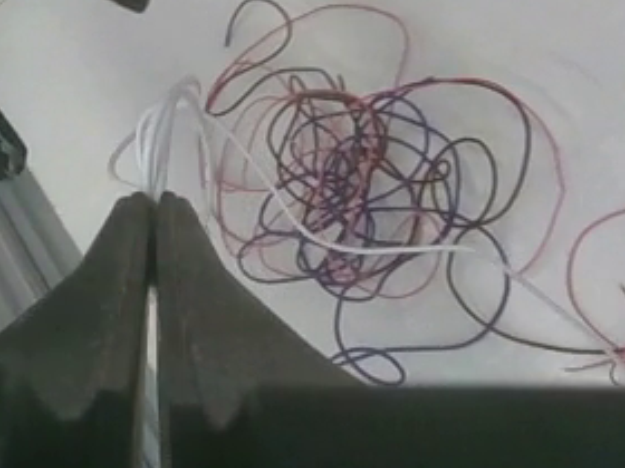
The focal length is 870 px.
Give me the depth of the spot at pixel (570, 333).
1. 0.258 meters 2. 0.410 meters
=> 2
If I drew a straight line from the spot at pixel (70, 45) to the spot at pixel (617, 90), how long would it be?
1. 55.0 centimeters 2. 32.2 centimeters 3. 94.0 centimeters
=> 2
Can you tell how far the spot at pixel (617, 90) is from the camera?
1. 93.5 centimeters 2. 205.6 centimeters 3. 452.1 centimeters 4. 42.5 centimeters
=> 4
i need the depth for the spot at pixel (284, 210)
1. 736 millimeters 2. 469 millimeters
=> 2
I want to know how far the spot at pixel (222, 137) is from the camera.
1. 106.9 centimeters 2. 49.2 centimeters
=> 2
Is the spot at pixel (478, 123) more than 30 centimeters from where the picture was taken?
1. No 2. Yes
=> 2
